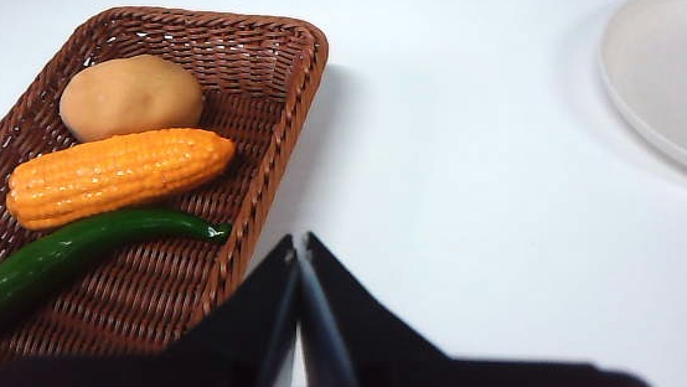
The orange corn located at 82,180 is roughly 4.3 centimetres across.
